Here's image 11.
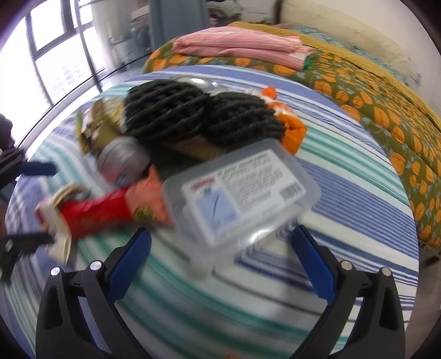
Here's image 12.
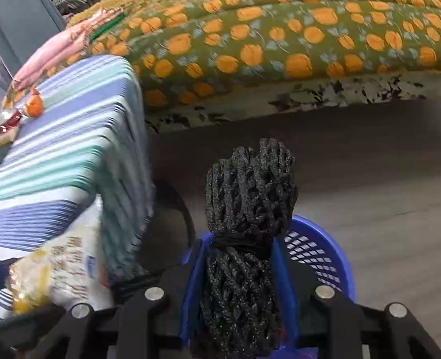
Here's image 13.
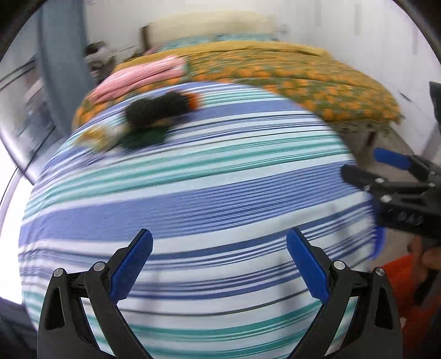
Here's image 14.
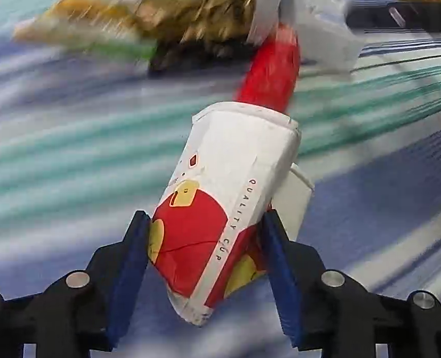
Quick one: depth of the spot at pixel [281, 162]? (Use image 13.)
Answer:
It's 20.0 cm away.
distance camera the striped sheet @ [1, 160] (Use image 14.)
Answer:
It's 14.6 cm away.
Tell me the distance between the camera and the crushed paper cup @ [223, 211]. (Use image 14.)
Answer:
Roughly 10.9 cm from the viewpoint.
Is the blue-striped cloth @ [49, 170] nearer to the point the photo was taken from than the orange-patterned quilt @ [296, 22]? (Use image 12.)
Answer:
yep
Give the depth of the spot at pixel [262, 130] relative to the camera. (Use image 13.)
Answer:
24.8 cm or so.
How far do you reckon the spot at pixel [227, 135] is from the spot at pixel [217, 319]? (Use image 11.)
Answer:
It comes to 12.1 cm.
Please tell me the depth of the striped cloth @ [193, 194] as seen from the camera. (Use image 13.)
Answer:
Approximately 17.9 cm.
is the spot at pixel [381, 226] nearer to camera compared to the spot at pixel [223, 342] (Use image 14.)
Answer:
nope
